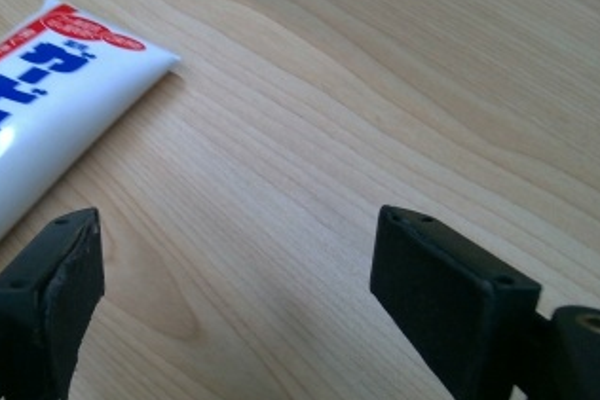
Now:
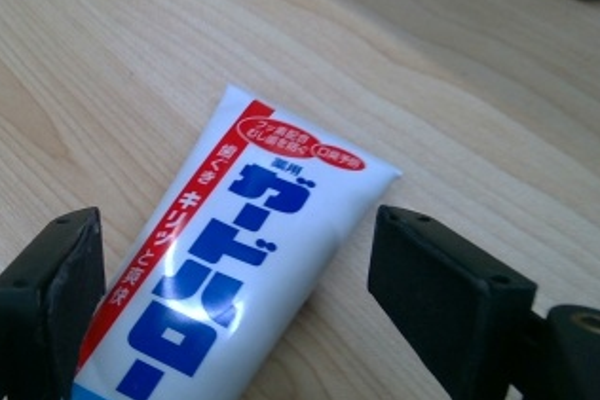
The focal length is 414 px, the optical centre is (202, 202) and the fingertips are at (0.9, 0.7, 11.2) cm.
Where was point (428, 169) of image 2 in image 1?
[215, 65]
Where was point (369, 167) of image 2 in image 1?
[149, 50]
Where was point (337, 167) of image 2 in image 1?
[119, 48]
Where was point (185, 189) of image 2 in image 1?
out of view
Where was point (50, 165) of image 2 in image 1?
out of view
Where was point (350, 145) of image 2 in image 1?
[140, 37]
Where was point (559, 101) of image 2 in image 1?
[325, 17]
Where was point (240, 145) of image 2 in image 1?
[39, 29]
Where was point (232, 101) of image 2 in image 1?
[46, 6]
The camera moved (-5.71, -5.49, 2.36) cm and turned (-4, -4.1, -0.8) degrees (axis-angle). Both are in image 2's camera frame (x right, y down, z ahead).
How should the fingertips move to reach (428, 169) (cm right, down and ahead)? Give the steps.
Match in image 1: (215, 65)
Lens distortion: small
Without the rotation = (215, 65) rotated by (4, 4.1, 0.8) degrees = (248, 32)
Disparity in x = 248 - 428 = -180 px
Pixels from centre = 248 - 202 = 46 px
Depth = (focal length × move right - pixels from centre × move ahead) / disparity = (414 × (-5.71) - 46 × 2.36) / (-180) = (-2363.94 - 108.56) / (-180) = -2472.5 / (-180) = 13.7 cm
Right of the camera = (x - centre x) × depth / focal length = (428 - 202) × 13.7 / 414 = 7.5 cm
Down from the camera = (y - centre y) × depth / focal length = (169 - 202) × 13.7 / 414 = -1.1 cm
Offset = (right, down, depth) - fingertips = (7.5, -1.1, 13.7) - (0.9, 0.7, 11.2) = (6.6, -1.8, 2.5) cm
Between the fingers? no
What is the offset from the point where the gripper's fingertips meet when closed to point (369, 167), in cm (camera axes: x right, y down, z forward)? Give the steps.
Match in image 1: (149, 50)
Lens distortion: small
Without the rotation = (149, 50) rotated by (4, 4.1, 0.8) degrees = (180, 17)
Disparity in x = 180 - 369 = -189 px
Pixels from centre = 180 - 202 = -22 px
Depth = (focal length × move right - pixels from centre × move ahead) / disparity = (414 × (-5.71) - (-22) × 2.36) / (-189) = (-2363.94 - (-51.92)) / (-189) = -2312.02 / (-189) = 12.2 cm
Right of the camera = (x - centre x) × depth / focal length = (369 - 202) × 12.2 / 414 = 4.9 cm
Down from the camera = (y - centre y) × depth / focal length = (167 - 202) × 12.2 / 414 = -1.0 cm
Offset = (right, down, depth) - fingertips = (4.9, -1.0, 12.2) - (0.9, 0.7, 11.2) = (4.0, -1.7, 1.0) cm
Between the fingers? maybe
